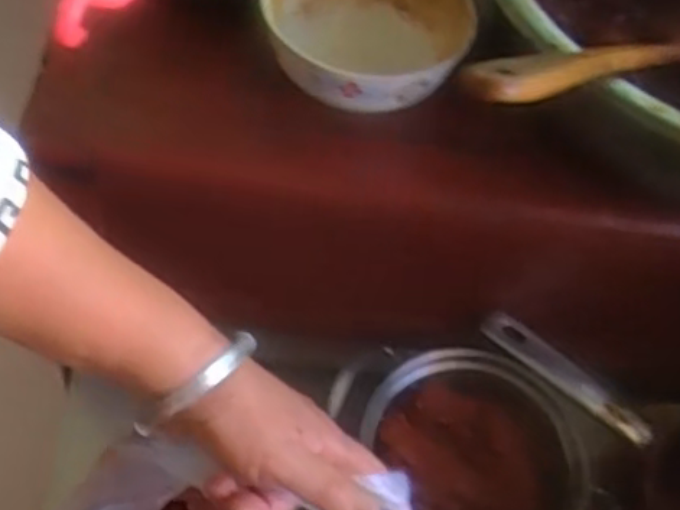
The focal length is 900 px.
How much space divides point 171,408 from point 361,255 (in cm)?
23.7

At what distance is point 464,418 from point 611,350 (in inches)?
5.78

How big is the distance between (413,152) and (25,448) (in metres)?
0.867

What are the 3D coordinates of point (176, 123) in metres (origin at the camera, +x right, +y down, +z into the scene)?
(-0.109, -0.087, 0.590)

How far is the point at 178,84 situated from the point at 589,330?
383 mm

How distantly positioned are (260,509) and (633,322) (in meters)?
0.389

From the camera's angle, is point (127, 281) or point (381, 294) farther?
point (381, 294)

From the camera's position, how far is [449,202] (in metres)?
0.579

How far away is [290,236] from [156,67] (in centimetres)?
15.4

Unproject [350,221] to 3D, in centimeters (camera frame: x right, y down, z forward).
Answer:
(0.6, -2.2, 59.3)

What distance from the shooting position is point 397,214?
58.8cm

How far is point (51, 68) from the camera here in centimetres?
59.0

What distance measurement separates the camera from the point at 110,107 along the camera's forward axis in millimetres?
590

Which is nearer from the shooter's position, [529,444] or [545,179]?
[545,179]

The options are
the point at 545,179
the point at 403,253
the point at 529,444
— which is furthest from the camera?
the point at 529,444

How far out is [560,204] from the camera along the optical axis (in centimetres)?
57.3

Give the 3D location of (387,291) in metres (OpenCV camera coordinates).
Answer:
(0.034, 0.027, 0.672)

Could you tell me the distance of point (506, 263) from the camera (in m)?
0.640

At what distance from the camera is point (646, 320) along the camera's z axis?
0.732m

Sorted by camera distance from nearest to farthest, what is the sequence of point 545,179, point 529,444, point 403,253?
point 545,179
point 403,253
point 529,444

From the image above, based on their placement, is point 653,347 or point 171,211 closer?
point 171,211

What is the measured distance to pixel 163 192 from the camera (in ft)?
1.870

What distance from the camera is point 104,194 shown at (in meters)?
0.558
